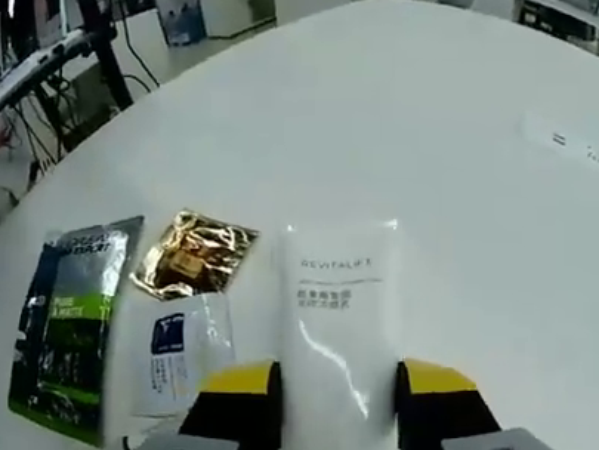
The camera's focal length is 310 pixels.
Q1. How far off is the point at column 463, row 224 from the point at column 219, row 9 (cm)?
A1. 355.0 cm.

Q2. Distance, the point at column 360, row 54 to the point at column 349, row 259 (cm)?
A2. 31.9 cm.

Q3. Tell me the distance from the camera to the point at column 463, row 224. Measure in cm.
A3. 17.0 cm.

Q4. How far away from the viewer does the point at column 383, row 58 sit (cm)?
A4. 34.7 cm.

